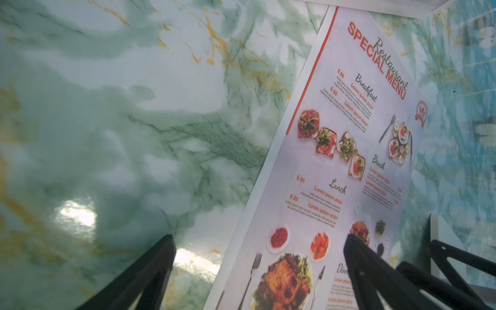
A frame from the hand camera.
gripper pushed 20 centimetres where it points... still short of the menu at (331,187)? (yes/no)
No.
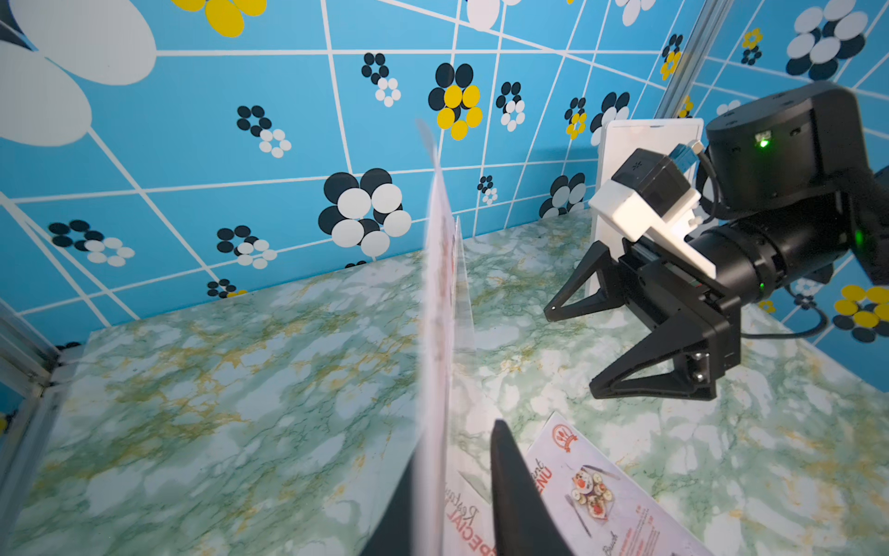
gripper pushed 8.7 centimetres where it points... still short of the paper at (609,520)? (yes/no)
Yes.
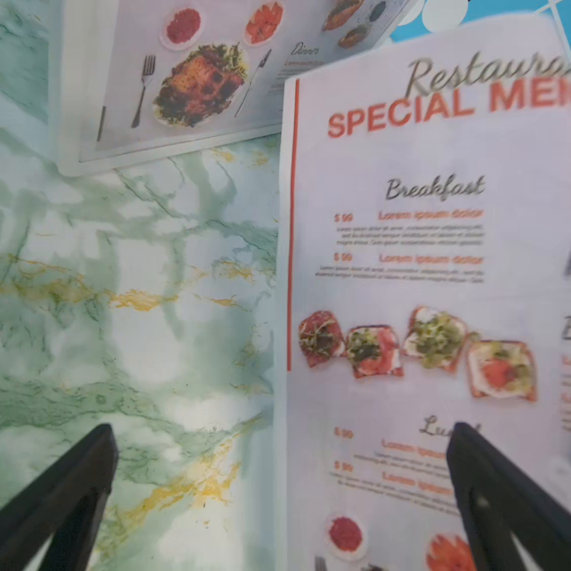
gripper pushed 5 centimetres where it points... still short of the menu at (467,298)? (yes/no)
Yes.
